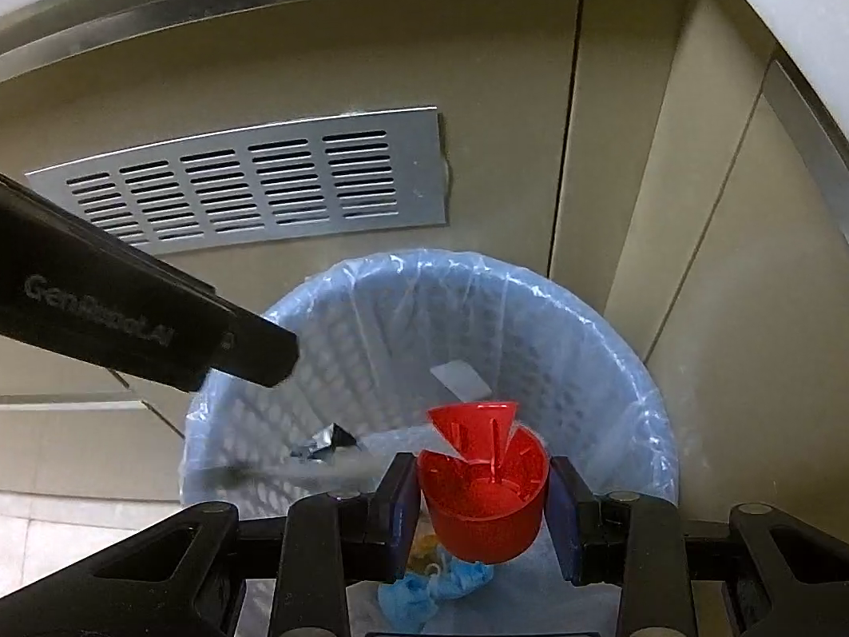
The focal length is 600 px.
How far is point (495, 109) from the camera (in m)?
0.26
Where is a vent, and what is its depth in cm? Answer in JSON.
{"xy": [361, 172], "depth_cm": 28.3}
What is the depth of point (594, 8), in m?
0.21
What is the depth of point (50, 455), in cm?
60.3
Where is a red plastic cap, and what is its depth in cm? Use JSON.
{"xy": [485, 500], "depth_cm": 13.8}
